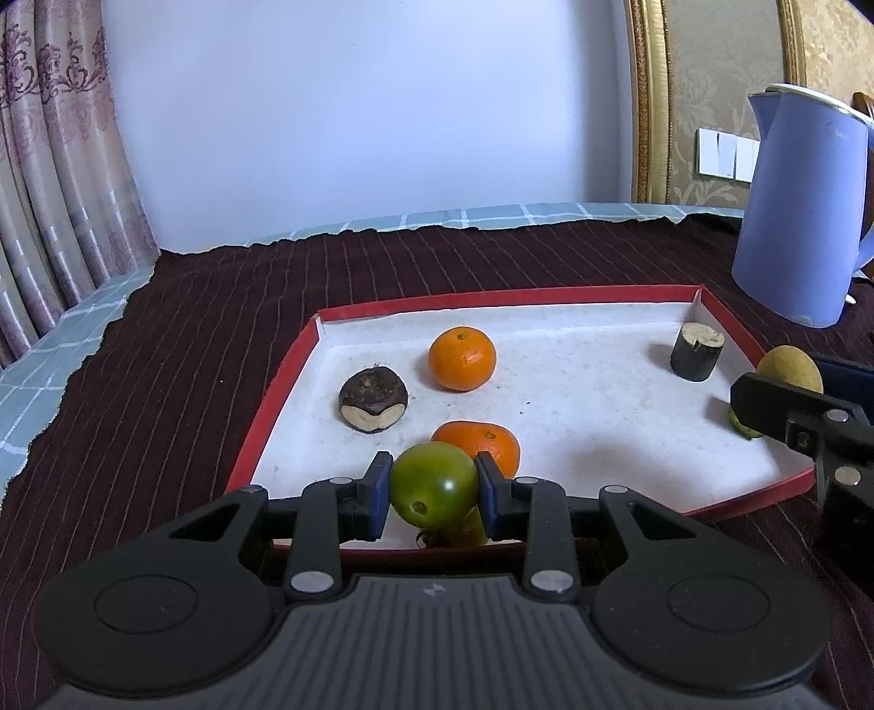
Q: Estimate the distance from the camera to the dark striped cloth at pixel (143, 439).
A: The dark striped cloth at pixel (143, 439) sits about 10.0 inches away.
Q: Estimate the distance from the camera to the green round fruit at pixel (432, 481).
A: The green round fruit at pixel (432, 481) sits about 4.9 inches away.
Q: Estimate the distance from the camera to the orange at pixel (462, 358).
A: The orange at pixel (462, 358) sits about 9.7 inches away.
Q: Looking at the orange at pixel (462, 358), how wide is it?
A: That'd be about 1.6 inches.
